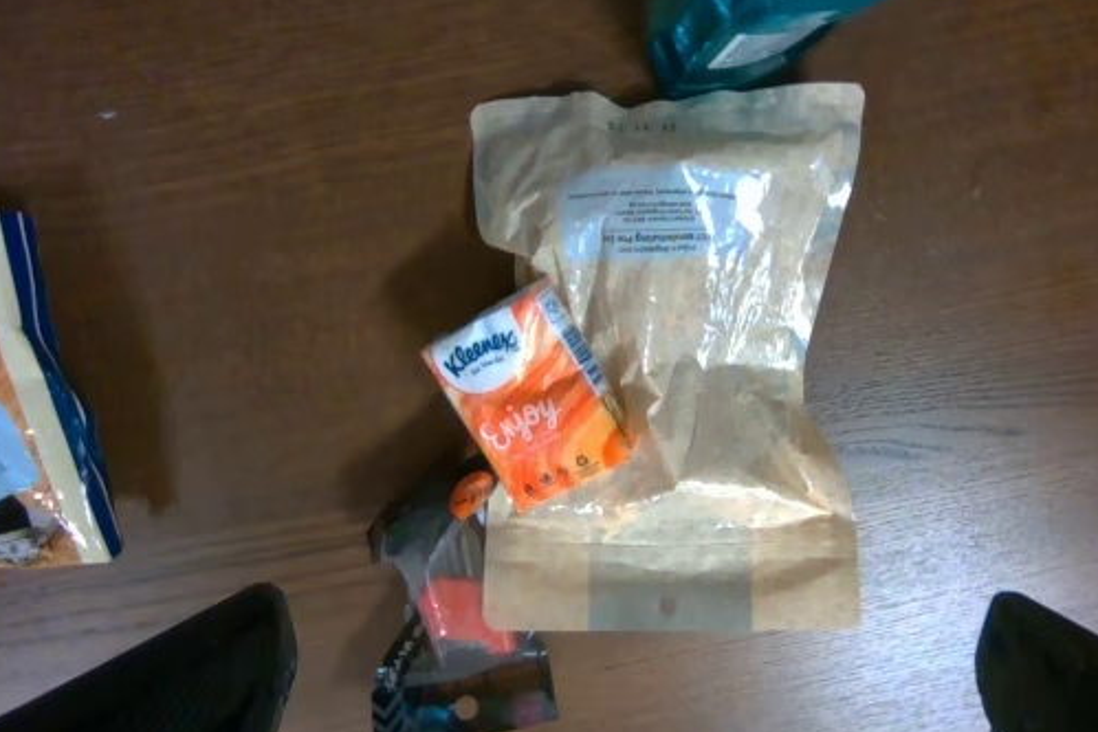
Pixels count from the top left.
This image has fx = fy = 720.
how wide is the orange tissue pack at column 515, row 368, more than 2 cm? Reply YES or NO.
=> YES.
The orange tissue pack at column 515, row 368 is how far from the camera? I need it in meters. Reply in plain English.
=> The orange tissue pack at column 515, row 368 appears at a camera distance of 0.261 m.
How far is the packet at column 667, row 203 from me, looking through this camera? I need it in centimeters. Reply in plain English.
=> The z-distance from the camera to the packet at column 667, row 203 is 26.0 cm.
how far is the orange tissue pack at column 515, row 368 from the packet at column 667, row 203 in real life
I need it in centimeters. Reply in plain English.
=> As the crow flies, the packet at column 667, row 203 to the orange tissue pack at column 515, row 368 is 8.2 cm.
